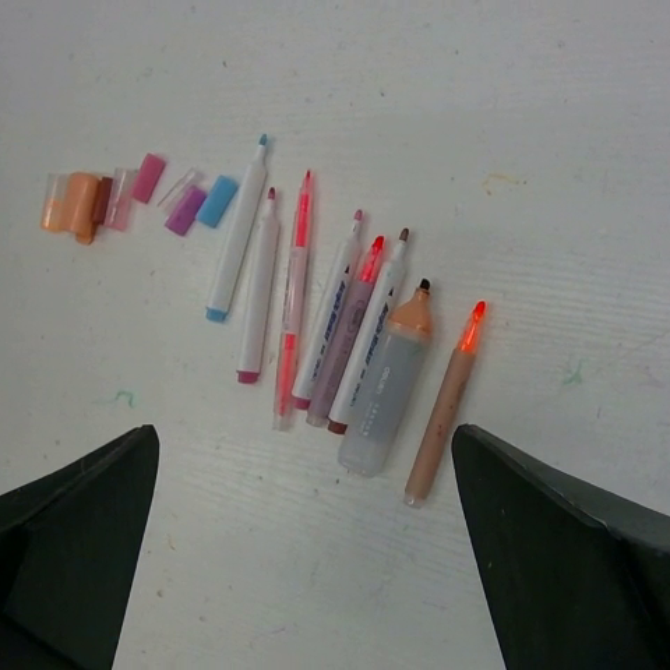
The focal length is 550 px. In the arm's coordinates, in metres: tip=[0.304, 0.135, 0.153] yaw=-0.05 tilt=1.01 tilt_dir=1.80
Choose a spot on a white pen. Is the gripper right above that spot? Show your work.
White pen: at (253, 180)
Where the gripper would land: (418, 398)
Offset right in the picture ≈ -0.091 m
Offset up in the picture ≈ 0.124 m
Picture right, in the arm's axes = (cos(yaw), sin(yaw)) = (cos(-0.05), sin(-0.05)) = (0.999, -0.050)
Picture up, in the arm's axes = (-sin(yaw), cos(yaw)) = (0.050, 0.999)
Move = offset right × picture right + offset up × picture up = -0.091 × (0.999, -0.050) + 0.124 × (0.050, 0.999) = (-0.085, 0.128) m
Goal = tip + move = (0.304, 0.135) + (-0.085, 0.128) = (0.219, 0.263) m
Distance to move = √((-0.085)² + 0.128²) = 0.154 m
Lined up (within 0.02 m)? 0.154 ≥ 0.02, so no
